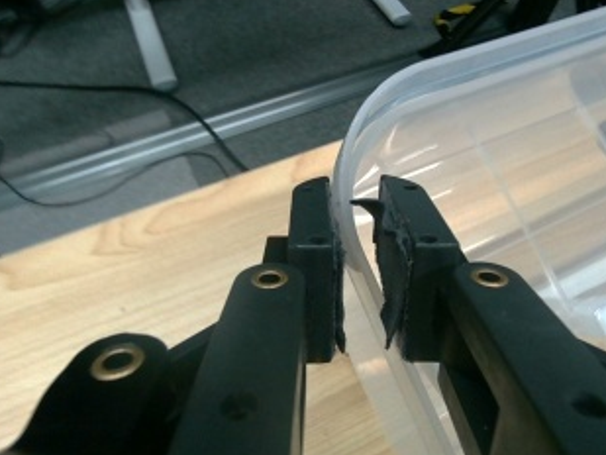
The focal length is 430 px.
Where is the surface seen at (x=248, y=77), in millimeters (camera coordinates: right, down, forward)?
(-157, -436, 1244)

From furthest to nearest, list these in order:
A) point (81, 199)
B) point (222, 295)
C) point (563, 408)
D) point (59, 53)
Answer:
point (59, 53), point (81, 199), point (222, 295), point (563, 408)

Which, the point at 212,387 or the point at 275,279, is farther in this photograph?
the point at 275,279

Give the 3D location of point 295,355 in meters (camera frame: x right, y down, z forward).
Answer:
(-0.001, 0.018, 0.061)

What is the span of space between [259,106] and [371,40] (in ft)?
1.467

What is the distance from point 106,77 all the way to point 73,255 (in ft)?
3.829

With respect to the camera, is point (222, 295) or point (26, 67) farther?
point (26, 67)

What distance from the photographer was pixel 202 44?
1.317 meters

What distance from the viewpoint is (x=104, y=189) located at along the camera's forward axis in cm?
105.4

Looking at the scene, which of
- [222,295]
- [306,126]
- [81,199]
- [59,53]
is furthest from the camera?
[59,53]

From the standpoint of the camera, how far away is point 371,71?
126.1 cm

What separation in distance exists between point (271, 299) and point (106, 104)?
1.279m

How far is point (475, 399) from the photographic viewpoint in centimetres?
7.1

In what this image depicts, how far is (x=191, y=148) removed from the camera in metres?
1.111

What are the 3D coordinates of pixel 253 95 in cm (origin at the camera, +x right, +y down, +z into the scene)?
(-13.6, -37.4, 121.0)

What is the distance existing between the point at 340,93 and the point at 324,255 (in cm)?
120.1

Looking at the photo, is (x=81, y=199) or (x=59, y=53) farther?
(x=59, y=53)

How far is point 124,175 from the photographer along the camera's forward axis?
1073 mm

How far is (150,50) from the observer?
1253 millimetres

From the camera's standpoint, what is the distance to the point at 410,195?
105mm

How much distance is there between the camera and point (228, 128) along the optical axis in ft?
3.761

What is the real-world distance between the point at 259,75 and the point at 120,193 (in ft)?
1.698

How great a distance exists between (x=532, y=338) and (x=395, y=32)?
57.66 inches
